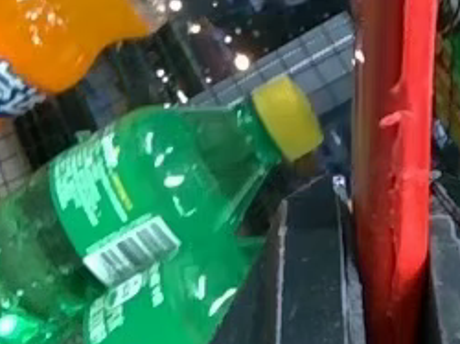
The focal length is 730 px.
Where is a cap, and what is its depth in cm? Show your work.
Position in the image: (284, 109)
Endpoints: (270, 82), (306, 153)
Size in pixels = √((306 − 270)² + (153 − 82)²) = 80 px
Actual size ≈ 2.9 cm
Depth = focal length × actual size / size in pixels = 730 × 2.9 / 80 = 26.5 cm
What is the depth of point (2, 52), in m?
0.273
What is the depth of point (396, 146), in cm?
6.5
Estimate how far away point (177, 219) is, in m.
0.247
